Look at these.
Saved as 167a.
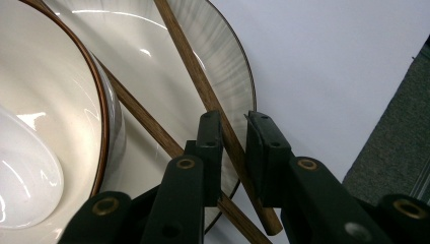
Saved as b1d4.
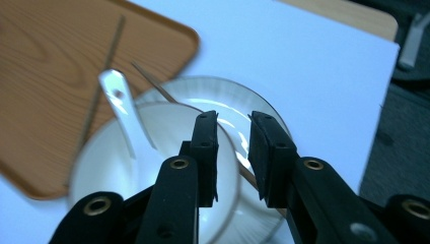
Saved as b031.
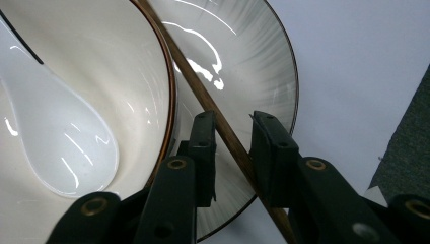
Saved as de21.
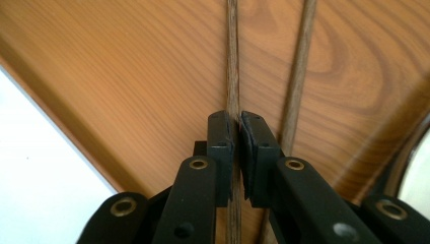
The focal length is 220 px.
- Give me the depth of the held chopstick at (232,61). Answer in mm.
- 124 millimetres.
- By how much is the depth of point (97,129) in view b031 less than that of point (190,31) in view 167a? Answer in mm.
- 26 millimetres.
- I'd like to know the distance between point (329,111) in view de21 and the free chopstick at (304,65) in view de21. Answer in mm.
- 29 millimetres.
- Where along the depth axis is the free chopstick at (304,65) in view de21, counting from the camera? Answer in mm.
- 125 millimetres.
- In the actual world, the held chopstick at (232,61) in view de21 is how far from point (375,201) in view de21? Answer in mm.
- 92 millimetres.
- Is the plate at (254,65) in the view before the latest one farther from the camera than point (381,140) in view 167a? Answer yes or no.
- No.
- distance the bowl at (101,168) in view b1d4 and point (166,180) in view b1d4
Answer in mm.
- 121 millimetres.
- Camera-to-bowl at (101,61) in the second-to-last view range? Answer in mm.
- 125 millimetres.
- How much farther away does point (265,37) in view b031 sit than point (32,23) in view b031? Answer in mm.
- 35 millimetres.
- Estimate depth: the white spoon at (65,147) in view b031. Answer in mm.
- 111 millimetres.
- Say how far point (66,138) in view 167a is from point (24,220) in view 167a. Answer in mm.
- 43 millimetres.
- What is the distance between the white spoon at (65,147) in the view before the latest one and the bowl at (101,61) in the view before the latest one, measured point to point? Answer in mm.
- 51 millimetres.
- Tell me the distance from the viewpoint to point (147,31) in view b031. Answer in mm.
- 87 millimetres.
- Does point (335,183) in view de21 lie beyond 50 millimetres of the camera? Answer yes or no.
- Yes.
